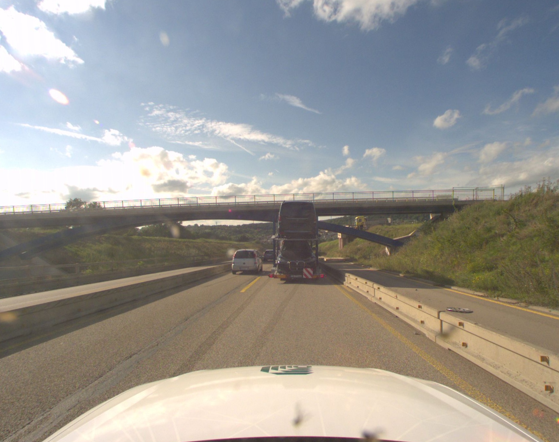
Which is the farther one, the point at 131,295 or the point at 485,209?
the point at 485,209

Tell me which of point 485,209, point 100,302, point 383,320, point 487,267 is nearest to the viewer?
point 383,320

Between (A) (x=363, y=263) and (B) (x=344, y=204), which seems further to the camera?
(B) (x=344, y=204)

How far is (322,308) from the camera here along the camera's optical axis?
25.5ft

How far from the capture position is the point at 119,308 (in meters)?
8.13

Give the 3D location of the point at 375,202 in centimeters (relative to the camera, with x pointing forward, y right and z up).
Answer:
(3907, 1192, 216)

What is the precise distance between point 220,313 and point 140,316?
5.99ft

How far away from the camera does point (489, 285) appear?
1000cm

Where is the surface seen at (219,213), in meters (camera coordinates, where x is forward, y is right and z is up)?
(42.71, -8.11, 0.96)

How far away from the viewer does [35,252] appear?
162 ft

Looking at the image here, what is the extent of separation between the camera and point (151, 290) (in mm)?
10740

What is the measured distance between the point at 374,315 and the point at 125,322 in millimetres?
5461

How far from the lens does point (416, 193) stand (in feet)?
128

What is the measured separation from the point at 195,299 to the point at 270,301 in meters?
2.45

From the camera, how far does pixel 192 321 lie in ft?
21.3

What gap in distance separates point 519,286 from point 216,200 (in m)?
35.1

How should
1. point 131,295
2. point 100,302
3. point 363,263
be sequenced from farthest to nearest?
1. point 363,263
2. point 131,295
3. point 100,302

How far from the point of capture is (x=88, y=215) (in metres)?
41.0

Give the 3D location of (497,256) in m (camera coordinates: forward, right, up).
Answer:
(14.77, 10.45, -1.67)

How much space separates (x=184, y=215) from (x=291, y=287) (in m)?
33.7

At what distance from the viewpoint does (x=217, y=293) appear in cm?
1091

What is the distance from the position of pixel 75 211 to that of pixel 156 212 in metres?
13.5

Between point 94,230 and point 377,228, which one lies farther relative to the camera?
point 377,228
